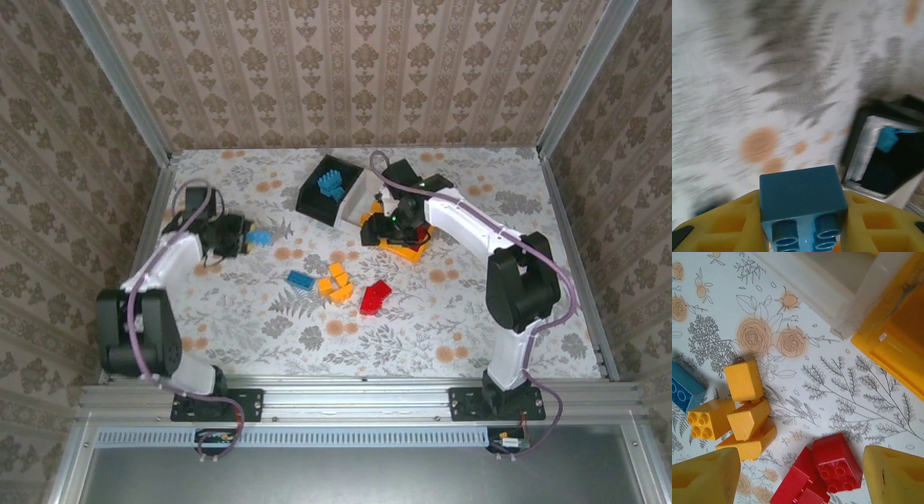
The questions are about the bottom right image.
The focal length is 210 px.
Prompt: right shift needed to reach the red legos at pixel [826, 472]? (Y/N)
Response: Y.

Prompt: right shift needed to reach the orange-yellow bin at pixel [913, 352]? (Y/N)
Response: Y.

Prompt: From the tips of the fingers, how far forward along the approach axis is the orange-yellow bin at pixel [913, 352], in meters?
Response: 0.042 meters.

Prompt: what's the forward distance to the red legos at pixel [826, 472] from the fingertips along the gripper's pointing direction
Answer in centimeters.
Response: 6.4 centimeters.

